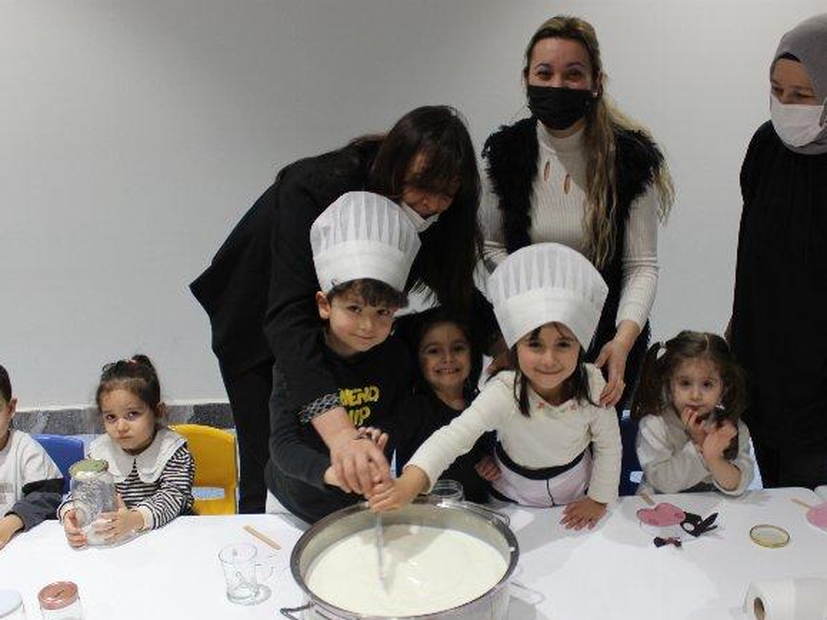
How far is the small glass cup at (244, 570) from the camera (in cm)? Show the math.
Edge pixels: (237, 543), (250, 606)
True span ≈ 11.7 cm
Apparent span = sqrt((250 - 237)^2 + (606 - 543)^2) = 64 px
Focal length ≈ 750 px
Depth = focal length * true span / apparent span = 750 * 11.7 / 64 = 137.1 cm
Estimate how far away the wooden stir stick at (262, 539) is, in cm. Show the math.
Edge pixels: (244, 526), (281, 549)
True span ≈ 8.9 cm
Apparent span = sqrt((281 - 244)^2 + (549 - 526)^2) = 44 px
Depth = focal length * true span / apparent span = 750 * 8.9 / 44 = 151.7 cm
